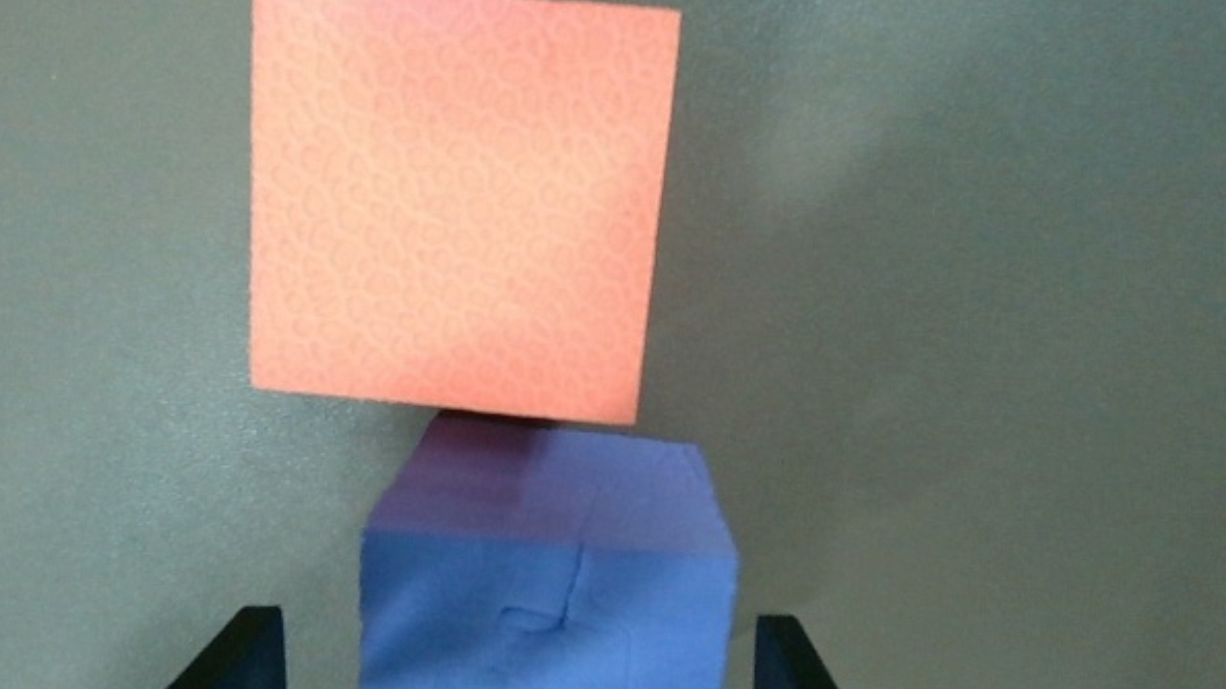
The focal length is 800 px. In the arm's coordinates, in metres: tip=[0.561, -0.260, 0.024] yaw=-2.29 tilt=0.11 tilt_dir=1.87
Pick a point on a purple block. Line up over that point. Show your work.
Purple block: pixel (542, 644)
Going straight down, the gripper lands at: (520, 655)
Error right in the image ≈ 0.007 m
Error up in the image ≈ 0.019 m
Image right, in the arm's axes = (cos(yaw), sin(yaw)) = (cos(-2.29), sin(-2.29)) = (-0.659, -0.752)
Image up, in the arm's axes = (-sin(yaw), cos(yaw)) = (0.752, -0.659)
Move = error right × image right + error up × image up = 0.007 × (-0.659, -0.752) + 0.019 × (0.752, -0.659) = (0.010, -0.018) m
Goal = tip + move = (0.561, -0.260) + (0.010, -0.018) = (0.571, -0.278) m
Distance to move = √(0.010² + (-0.018)²) = 0.021 m
Already lined up (within 0.02 m)? 0.021 ≥ 0.02, so no
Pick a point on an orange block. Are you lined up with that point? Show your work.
Orange block: pixel (460, 193)
Going straight down, the gripper lands at: (520, 655)
Error right in the image ≈ -0.002 m
Error up in the image ≈ 0.092 m
Image right, in the arm's axes = (cos(yaw), sin(yaw)) = (cos(-2.29), sin(-2.29)) = (-0.659, -0.752)
Image up, in the arm's axes = (-sin(yaw), cos(yaw)) = (0.752, -0.659)
Move = error right × image right + error up × image up = -0.002 × (-0.659, -0.752) + 0.092 × (0.752, -0.659) = (0.071, -0.059) m
Goal = tip + move = (0.561, -0.260) + (0.071, -0.059) = (0.632, -0.319) m
Distance to move = √(0.071² + (-0.059)²) = 0.092 m
Lined up (within 0.02 m)? 0.092 ≥ 0.02, so no
